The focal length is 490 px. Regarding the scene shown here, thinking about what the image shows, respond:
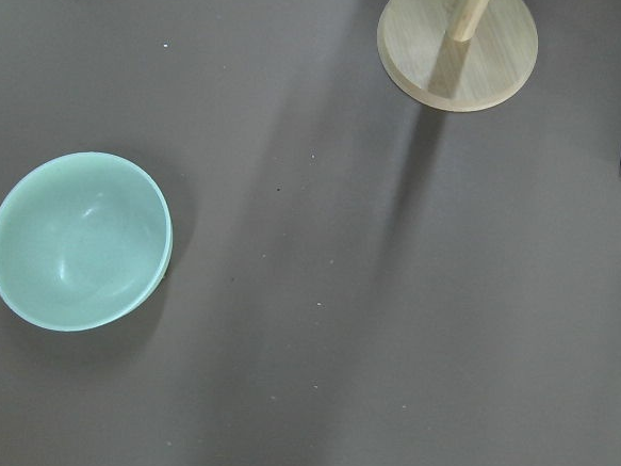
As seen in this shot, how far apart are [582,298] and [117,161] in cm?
39.2

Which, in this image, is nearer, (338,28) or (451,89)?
(451,89)

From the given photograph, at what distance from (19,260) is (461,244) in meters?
0.36

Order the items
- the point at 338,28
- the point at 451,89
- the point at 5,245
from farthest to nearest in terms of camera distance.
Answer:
1. the point at 338,28
2. the point at 451,89
3. the point at 5,245

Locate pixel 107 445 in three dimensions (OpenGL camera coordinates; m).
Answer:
(-0.157, -0.163, -0.385)

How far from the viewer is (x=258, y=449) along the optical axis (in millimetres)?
382

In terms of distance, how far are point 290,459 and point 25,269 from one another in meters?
0.25

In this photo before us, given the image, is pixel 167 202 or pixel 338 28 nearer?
pixel 167 202

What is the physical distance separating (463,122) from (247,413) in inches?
12.35

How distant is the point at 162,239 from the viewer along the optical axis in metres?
0.39

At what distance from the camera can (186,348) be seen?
0.40m

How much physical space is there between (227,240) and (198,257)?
2.8 cm

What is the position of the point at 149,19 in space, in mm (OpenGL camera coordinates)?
(-158, 209, -482)

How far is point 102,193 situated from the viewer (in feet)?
1.36

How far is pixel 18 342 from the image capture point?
406mm

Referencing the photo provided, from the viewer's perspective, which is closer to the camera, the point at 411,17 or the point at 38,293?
the point at 38,293

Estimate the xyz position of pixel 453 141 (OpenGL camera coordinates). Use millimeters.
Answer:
(130, 83, -444)

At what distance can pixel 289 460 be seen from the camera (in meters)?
0.38

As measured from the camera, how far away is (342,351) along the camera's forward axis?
399 millimetres

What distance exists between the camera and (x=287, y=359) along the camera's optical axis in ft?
1.31

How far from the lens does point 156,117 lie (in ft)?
1.49

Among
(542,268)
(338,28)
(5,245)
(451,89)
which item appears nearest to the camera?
(5,245)

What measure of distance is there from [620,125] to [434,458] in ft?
1.11
